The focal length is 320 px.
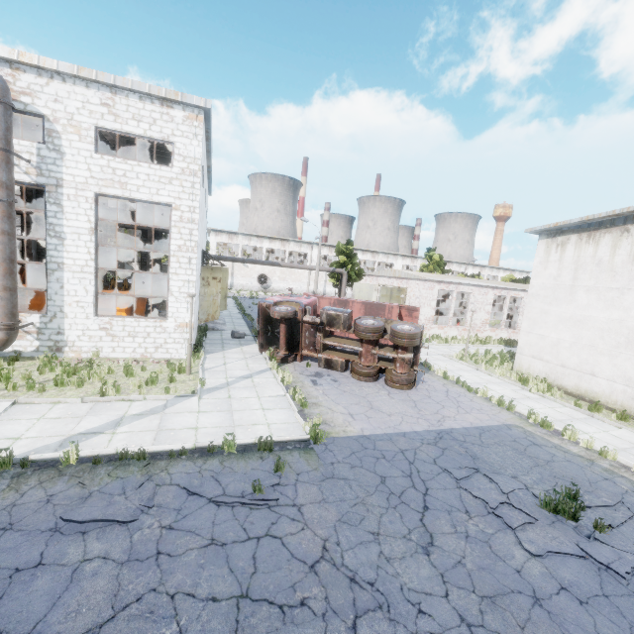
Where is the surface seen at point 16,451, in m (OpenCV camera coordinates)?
(-6.76, 3.02, 7.13)

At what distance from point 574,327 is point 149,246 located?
31.9 metres

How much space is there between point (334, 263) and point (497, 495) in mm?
36457

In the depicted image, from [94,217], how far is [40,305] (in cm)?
577

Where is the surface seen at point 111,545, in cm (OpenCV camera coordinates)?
(-330, 366, 509)

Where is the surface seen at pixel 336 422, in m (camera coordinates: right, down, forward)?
(0.62, 3.36, 10.09)

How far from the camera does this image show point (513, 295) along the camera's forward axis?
30.1 meters

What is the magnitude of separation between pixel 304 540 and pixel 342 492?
152 centimetres

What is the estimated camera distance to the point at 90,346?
13.7 m

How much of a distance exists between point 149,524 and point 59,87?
15.5 meters

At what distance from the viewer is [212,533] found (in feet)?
18.1

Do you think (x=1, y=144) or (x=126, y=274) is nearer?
(x=1, y=144)

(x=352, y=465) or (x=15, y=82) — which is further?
(x=15, y=82)

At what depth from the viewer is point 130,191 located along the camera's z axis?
13.2 metres

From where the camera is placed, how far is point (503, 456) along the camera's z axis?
353 inches

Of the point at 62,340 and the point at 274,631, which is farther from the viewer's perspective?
the point at 62,340

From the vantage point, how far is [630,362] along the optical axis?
13172 millimetres

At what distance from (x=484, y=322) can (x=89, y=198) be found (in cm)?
3045

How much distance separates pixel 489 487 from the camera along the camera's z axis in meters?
7.51

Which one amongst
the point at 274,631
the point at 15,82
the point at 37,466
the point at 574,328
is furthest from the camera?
the point at 574,328

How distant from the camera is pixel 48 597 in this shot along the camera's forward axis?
423cm

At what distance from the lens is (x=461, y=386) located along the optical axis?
15.0 metres

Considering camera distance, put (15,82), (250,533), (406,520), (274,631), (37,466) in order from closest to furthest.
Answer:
1. (274,631)
2. (250,533)
3. (406,520)
4. (37,466)
5. (15,82)
